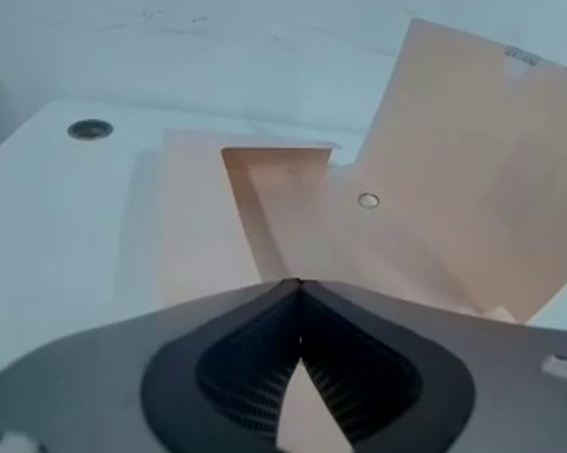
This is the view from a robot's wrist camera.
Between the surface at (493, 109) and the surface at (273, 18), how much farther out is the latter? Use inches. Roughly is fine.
7 inches
